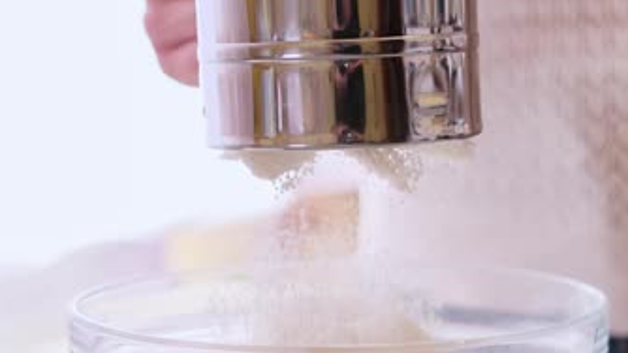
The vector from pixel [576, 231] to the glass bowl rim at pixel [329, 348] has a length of 12.5 in.
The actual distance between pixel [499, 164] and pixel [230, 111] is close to 14.3 in.
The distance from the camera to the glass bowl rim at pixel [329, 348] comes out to 30.7 in.
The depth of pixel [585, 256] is 42.1 in.
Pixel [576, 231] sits 42.0 in from the camera.
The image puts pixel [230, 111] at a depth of 29.3 in.
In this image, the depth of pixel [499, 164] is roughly 42.8 in.
